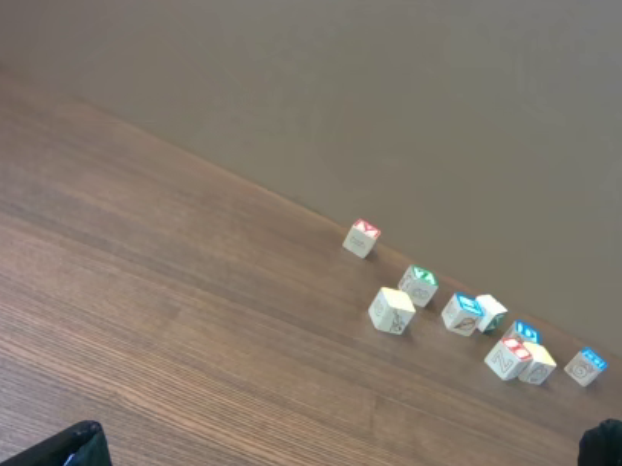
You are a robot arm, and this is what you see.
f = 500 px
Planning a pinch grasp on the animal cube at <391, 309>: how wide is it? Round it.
4 cm
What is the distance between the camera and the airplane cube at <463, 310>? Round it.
52 cm
